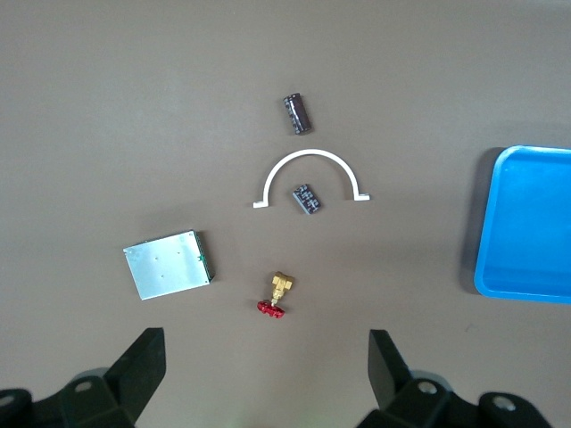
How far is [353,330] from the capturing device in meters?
0.653

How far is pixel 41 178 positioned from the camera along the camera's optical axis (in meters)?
0.615

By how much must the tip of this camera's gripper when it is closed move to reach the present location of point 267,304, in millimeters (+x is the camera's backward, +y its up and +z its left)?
(-461, -95, 28)

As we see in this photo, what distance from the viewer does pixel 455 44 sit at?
1.835ft

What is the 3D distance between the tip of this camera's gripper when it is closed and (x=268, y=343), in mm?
530

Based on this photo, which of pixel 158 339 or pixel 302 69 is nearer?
pixel 158 339

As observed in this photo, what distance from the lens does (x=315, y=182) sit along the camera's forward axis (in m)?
0.606

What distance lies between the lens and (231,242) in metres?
0.629

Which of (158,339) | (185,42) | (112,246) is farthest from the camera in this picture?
(112,246)

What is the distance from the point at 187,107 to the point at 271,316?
40.5 cm

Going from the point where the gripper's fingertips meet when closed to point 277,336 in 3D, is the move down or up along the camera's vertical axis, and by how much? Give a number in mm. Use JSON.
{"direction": "down", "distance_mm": 164}

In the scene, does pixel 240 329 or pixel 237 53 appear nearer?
pixel 237 53

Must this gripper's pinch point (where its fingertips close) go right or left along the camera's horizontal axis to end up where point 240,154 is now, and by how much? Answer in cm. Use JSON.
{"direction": "left", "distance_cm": 7.3}

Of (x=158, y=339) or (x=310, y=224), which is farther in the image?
(x=310, y=224)

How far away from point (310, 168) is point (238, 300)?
27.9cm

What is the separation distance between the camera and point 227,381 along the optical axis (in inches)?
26.70

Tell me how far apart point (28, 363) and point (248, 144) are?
614mm

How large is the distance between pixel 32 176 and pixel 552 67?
910 millimetres

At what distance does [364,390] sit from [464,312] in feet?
0.799

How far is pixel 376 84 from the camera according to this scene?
22.58 inches

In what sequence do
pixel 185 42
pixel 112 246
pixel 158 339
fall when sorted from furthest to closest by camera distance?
pixel 112 246 > pixel 185 42 > pixel 158 339

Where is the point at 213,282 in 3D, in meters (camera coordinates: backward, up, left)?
(-0.643, -0.120, 0.139)

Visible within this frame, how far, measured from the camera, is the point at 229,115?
58.9 centimetres

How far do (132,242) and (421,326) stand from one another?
561 mm

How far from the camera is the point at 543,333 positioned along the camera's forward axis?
645mm

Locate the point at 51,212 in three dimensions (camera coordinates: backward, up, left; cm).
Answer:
(-62.6, 0.9, 43.3)

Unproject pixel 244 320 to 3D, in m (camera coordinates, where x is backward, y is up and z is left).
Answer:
(-0.655, -0.195, 0.084)
